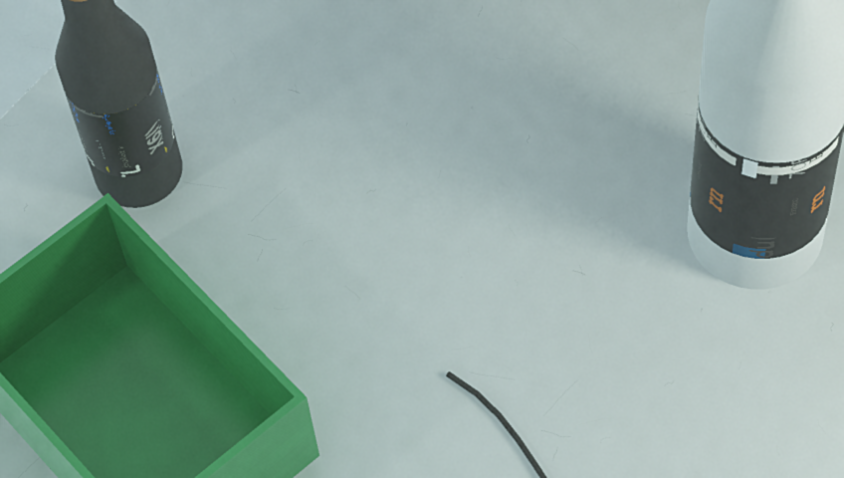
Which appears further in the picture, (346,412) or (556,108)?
(556,108)

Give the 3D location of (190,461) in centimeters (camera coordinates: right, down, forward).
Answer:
(-14.4, 13.9, 146.4)

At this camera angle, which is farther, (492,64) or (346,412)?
(492,64)

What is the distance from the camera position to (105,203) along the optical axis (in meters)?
1.466

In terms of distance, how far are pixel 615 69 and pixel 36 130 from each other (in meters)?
0.395

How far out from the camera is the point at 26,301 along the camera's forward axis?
147.8 cm

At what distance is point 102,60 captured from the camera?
4.677 feet

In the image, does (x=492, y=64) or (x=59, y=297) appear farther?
(x=492, y=64)

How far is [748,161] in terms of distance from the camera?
1377 mm

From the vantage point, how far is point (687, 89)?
158.4 centimetres

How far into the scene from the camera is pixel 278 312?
1.516 metres

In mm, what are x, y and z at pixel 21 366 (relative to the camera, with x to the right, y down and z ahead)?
(-256, 82, 1503)

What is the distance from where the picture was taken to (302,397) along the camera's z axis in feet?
4.567

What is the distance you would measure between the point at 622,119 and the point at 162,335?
0.339 metres

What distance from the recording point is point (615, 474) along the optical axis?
1447 mm

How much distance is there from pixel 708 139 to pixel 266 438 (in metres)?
0.316

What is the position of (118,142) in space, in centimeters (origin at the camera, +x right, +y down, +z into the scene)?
(-19.2, -6.1, 149.1)

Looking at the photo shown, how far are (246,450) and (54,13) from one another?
4.059 feet

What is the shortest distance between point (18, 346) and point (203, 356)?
120 mm

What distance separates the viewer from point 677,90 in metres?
1.584

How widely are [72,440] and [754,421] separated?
1.400 feet
